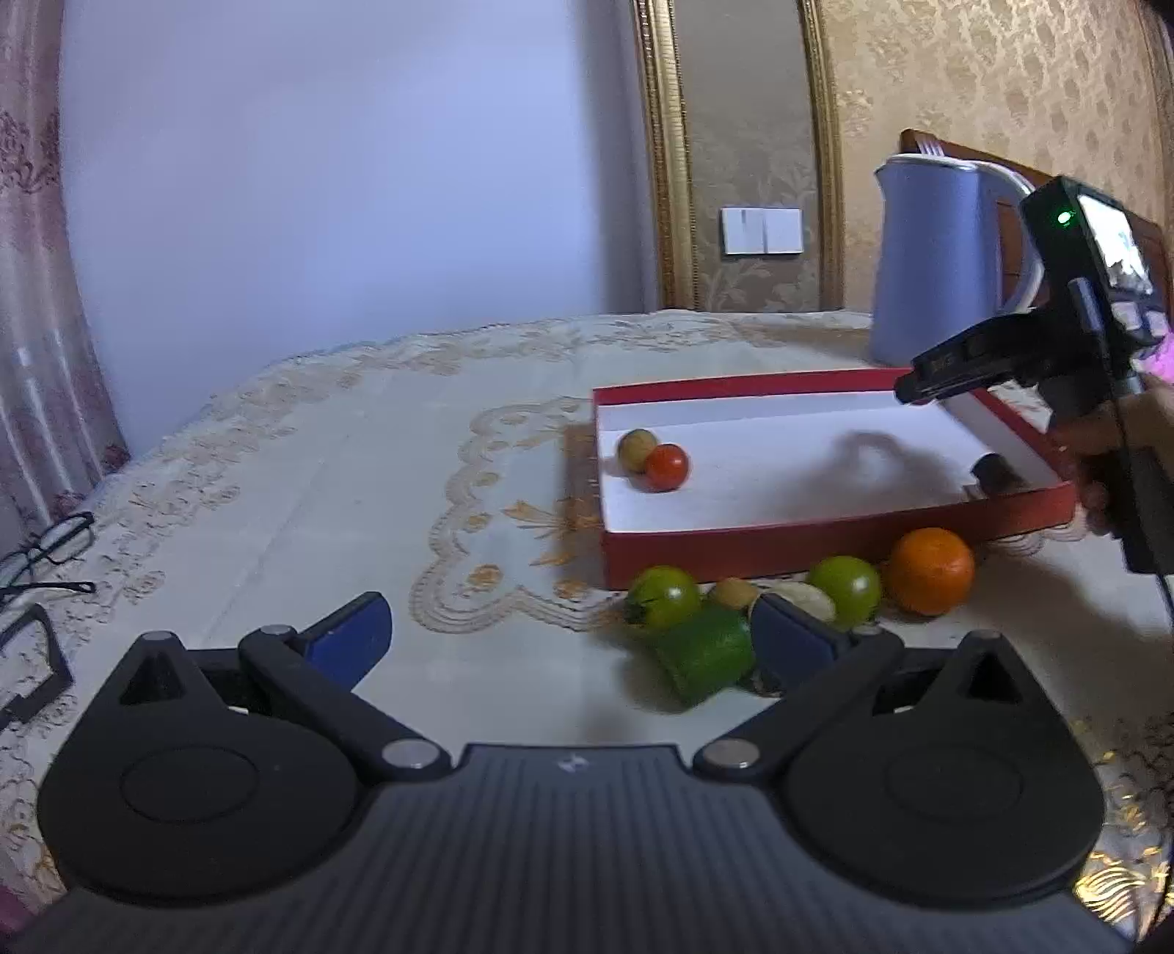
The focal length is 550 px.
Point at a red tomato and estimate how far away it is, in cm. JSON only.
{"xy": [666, 468], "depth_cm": 32.2}
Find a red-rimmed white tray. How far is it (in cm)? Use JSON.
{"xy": [813, 465], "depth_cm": 33.7}
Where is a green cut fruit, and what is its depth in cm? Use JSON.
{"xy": [706, 650], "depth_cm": 18.2}
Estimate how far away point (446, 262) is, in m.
0.950
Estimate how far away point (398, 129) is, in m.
0.824
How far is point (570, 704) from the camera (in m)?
0.199
